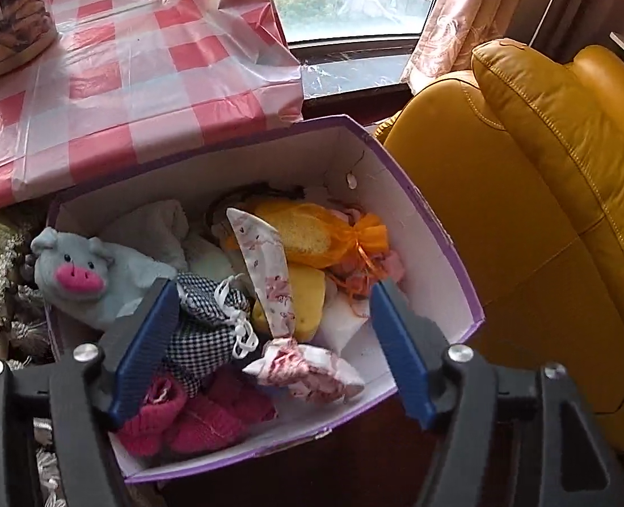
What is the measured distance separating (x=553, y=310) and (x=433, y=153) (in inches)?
13.55

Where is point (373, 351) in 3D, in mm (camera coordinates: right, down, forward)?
(64, 102, 348)

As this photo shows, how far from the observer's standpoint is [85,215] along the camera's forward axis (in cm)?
27.5

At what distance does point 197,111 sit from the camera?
0.865 feet

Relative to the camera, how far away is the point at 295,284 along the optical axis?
0.288 metres

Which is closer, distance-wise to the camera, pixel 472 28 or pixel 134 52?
pixel 134 52

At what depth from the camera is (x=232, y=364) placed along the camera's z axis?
0.298m

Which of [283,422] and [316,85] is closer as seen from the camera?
[283,422]

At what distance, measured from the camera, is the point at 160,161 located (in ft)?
0.900

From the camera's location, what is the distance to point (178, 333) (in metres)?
0.243

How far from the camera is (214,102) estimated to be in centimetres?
27.1

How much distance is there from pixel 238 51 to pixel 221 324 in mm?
263

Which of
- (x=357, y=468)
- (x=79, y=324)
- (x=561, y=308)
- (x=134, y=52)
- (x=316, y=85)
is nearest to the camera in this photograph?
(x=79, y=324)

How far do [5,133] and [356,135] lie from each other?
0.352 metres

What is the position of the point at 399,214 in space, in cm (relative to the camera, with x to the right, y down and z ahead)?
(8.5, -3.6, 33.0)

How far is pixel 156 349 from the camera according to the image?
3.61 inches

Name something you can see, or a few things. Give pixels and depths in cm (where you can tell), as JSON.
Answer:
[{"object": "grey plush pig", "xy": [88, 278], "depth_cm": 21.1}, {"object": "purple box", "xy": [446, 249], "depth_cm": 28.8}, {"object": "jar", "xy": [0, 5]}, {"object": "checked desk", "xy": [156, 68], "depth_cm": 28.4}]

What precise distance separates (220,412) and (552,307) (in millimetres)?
495
